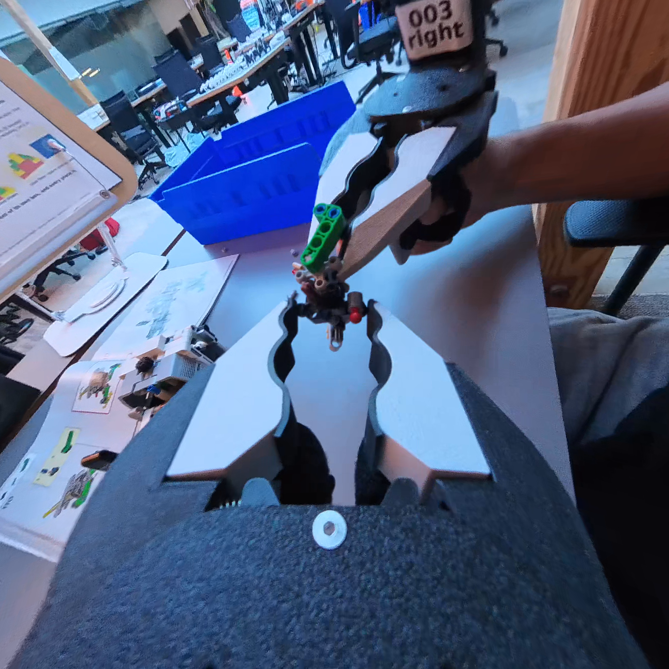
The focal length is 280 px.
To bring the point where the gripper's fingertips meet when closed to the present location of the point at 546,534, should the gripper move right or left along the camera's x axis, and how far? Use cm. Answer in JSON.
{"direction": "right", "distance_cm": 4.0}

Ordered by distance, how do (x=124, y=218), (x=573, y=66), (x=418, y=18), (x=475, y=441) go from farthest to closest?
(x=124, y=218) > (x=573, y=66) > (x=418, y=18) > (x=475, y=441)

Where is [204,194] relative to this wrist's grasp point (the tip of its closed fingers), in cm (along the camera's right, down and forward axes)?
(-18.5, -18.5, 24.6)

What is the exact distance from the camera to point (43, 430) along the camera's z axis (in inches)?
13.32

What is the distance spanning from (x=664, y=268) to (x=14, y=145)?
1.61 meters

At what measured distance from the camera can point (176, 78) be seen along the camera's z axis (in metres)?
3.00

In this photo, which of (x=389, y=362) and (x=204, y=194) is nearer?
(x=389, y=362)

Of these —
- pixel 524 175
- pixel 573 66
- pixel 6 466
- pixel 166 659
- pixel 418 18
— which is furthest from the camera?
pixel 573 66

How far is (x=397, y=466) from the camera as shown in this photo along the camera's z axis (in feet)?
0.23

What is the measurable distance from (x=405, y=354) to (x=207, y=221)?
457mm

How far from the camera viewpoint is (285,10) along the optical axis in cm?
353.3

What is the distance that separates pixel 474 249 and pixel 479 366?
5.11 inches

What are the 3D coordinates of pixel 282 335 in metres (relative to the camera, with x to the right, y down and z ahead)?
(-0.020, 0.000, 0.107)

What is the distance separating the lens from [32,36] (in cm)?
422.3

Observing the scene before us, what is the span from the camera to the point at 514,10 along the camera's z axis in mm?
3044

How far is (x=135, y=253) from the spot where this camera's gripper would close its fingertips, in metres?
0.62

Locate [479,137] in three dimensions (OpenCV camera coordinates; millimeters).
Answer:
(73, -99, 141)

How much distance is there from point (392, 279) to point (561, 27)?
2.244ft

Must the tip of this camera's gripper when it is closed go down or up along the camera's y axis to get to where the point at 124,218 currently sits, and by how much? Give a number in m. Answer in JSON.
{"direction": "up", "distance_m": 1.491}

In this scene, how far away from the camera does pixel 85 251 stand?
320.3 cm

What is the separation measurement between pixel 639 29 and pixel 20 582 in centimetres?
101.3

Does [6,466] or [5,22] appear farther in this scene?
[5,22]

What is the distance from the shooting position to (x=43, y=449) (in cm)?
32.1

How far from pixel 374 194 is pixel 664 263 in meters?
1.35

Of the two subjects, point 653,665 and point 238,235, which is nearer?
point 653,665

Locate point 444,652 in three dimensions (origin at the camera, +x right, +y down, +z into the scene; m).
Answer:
(0.015, 0.043, 0.038)

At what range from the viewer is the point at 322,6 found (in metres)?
3.65
